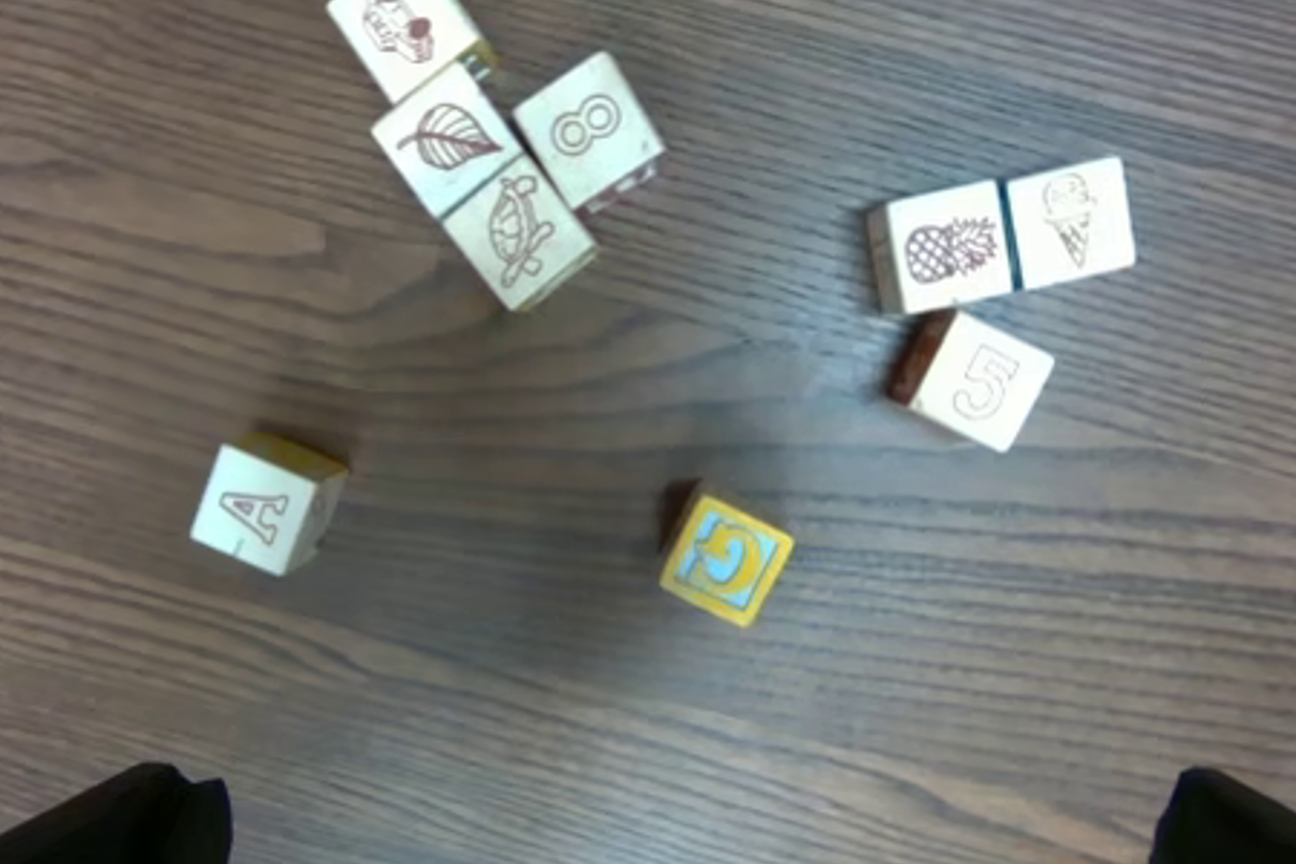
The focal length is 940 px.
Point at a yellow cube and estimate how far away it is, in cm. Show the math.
Location: (730, 551)
Endpoints: (676, 536), (771, 583)
Apparent size = √((771 - 676)² + (583 - 536)²) = 106 px
Real size ≈ 3.0 cm
Distance = focal length × real size / apparent size = 940 × 3.0 / 106 = 26.6 cm
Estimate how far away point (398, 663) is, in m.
0.305
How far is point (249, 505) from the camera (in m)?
0.266
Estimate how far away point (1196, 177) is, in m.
0.273
